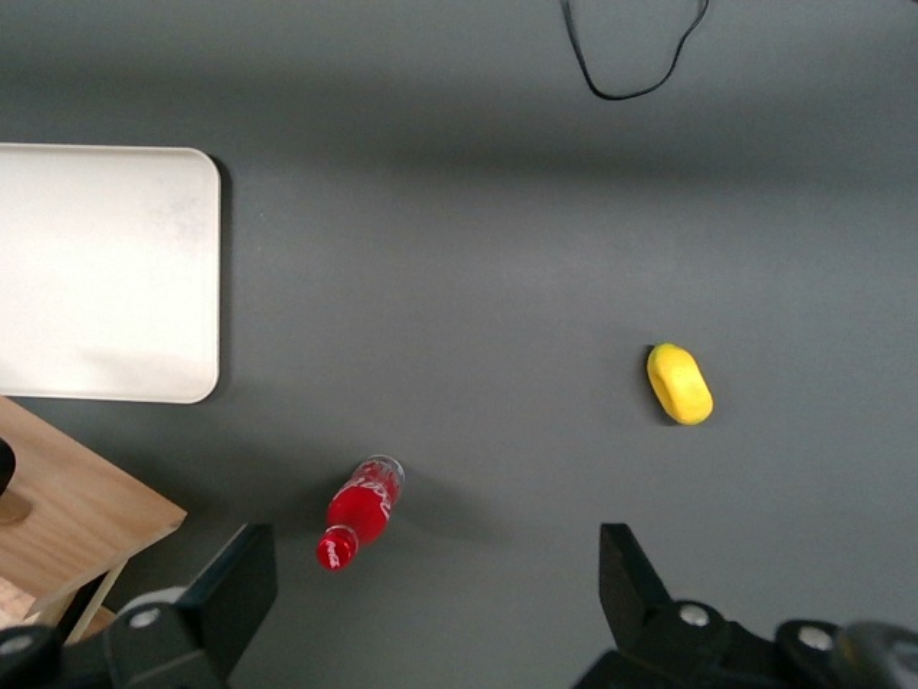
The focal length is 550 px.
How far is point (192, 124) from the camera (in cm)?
58.4
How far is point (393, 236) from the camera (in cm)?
58.7
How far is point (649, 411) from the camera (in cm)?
59.3
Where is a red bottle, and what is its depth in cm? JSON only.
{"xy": [357, 511], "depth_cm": 46.4}
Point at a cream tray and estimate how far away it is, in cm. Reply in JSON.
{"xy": [102, 274], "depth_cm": 59.6}
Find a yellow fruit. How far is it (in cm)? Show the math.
Location: (679, 383)
Edges: (659, 343), (696, 423)
Size in pixels = √((696 − 659)² + (423 − 343)²) = 88 px
True size ≈ 8.8 cm
Depth = focal length × true size / size in pixels = 550 × 8.8 / 88 = 55.0 cm
